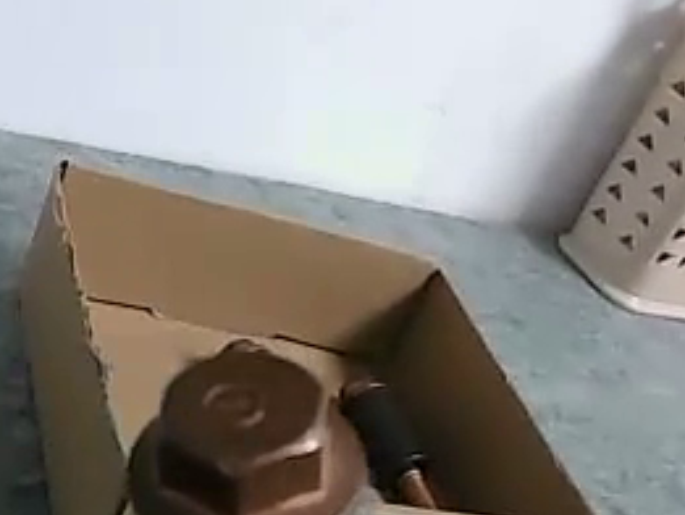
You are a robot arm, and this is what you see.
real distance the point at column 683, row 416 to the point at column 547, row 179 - 17.6 centimeters
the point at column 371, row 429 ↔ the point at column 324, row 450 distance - 32.1 centimeters
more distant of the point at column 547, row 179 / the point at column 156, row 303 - the point at column 547, row 179
